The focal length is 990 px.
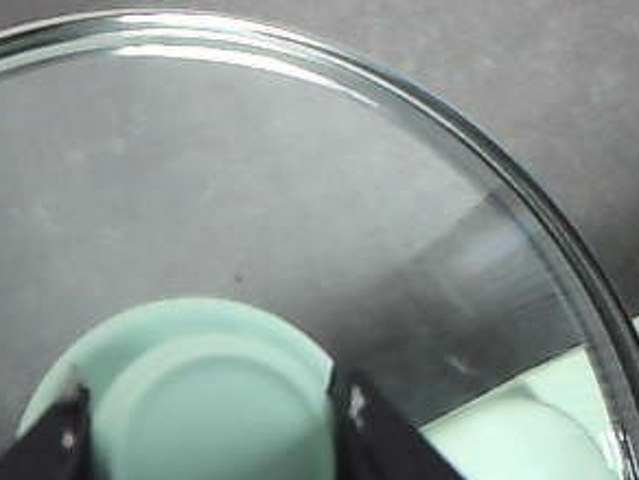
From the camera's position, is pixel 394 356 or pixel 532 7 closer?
pixel 394 356

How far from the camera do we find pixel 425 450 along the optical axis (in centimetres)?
10.2

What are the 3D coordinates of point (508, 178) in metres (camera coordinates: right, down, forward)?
(0.032, -0.011, 0.175)

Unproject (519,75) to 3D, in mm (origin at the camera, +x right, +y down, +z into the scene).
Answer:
(91, -76, 465)

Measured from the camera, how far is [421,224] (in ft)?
1.349

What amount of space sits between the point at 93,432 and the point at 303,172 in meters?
0.307

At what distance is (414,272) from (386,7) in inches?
5.28

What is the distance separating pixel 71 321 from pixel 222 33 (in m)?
0.226

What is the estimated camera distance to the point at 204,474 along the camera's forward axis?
0.351ft

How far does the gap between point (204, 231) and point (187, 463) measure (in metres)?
0.296

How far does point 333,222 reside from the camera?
1.356ft

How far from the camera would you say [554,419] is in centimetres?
25.9

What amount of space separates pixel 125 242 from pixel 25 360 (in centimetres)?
6.0

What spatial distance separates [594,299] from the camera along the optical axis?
171 mm

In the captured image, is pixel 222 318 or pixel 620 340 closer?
pixel 222 318

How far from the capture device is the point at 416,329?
1.309 ft

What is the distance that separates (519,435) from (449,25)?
10.10 inches

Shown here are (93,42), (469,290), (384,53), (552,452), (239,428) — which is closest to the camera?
(239,428)

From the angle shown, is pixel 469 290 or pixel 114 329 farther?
pixel 469 290

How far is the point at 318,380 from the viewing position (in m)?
0.116

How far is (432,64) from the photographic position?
459mm

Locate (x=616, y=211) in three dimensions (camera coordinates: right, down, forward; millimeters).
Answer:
(129, -13, 453)

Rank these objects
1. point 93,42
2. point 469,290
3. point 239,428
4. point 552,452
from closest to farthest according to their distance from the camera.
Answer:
1. point 239,428
2. point 93,42
3. point 552,452
4. point 469,290
